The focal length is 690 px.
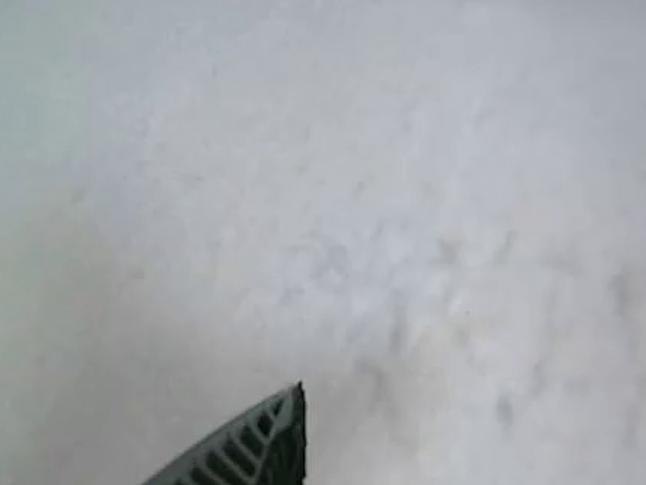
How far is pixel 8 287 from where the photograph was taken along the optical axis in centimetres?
21.3

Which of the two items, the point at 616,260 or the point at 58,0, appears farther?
the point at 58,0

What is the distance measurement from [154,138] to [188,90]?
0.85 inches

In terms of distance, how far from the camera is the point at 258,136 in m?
0.232

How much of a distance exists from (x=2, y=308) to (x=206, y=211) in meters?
0.068

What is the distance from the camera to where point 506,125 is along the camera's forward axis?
0.746ft

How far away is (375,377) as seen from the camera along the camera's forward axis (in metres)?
0.192

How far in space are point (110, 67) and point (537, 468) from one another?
19.2cm

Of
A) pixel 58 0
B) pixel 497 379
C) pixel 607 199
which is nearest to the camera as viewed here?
pixel 497 379

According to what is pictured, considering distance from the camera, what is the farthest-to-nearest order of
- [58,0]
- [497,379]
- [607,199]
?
[58,0] → [607,199] → [497,379]

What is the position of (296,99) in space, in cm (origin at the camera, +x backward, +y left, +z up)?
(-23.8, 0.9, 4.8)

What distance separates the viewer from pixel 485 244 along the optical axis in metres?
0.209

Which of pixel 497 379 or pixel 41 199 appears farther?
pixel 41 199

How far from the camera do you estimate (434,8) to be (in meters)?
0.251

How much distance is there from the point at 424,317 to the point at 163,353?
7.6 centimetres

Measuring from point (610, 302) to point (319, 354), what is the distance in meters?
0.085

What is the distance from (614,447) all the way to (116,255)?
0.153m

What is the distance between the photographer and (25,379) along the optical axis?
19.9 centimetres

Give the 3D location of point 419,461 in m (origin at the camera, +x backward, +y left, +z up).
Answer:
(-0.181, -0.026, -0.058)

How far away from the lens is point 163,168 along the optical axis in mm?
229

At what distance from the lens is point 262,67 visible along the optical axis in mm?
245

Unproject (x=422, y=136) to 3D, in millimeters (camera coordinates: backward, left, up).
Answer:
(-228, -33, 35)
